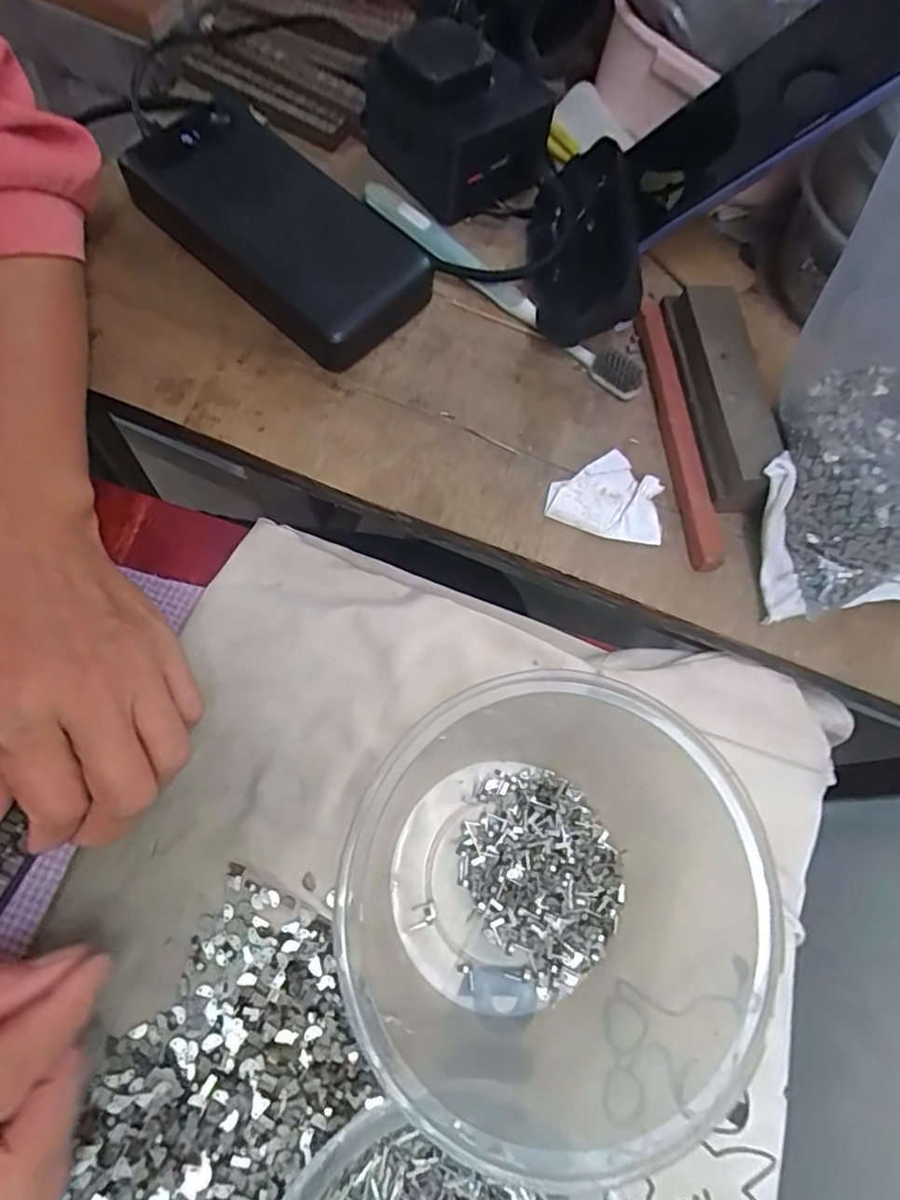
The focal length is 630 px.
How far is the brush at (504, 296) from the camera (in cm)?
32.9
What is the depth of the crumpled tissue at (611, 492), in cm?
29.6
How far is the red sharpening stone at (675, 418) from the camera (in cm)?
30.9
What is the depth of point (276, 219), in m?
0.30
